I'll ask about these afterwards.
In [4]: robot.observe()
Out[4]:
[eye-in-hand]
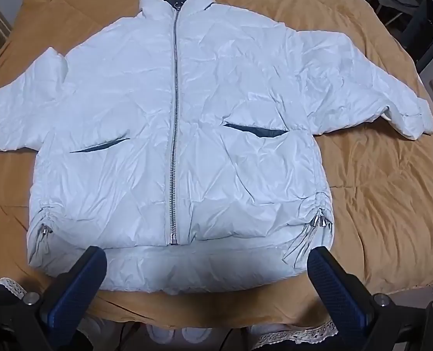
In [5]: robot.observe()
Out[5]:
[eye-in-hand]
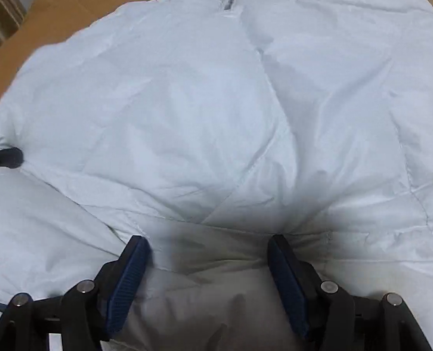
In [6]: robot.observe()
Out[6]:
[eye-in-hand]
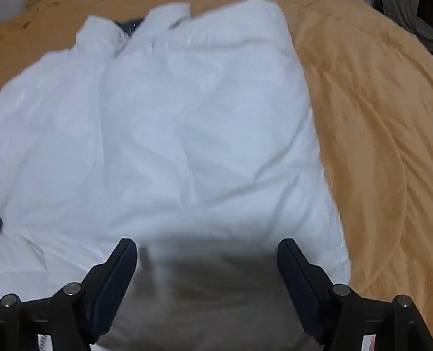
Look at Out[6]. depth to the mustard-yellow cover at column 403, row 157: 0.232 m
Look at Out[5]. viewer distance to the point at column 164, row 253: 0.113 m
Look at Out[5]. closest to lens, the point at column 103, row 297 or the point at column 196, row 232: the point at column 103, row 297
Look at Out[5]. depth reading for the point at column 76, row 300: 0.066 m
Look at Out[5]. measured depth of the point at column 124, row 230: 0.119 m
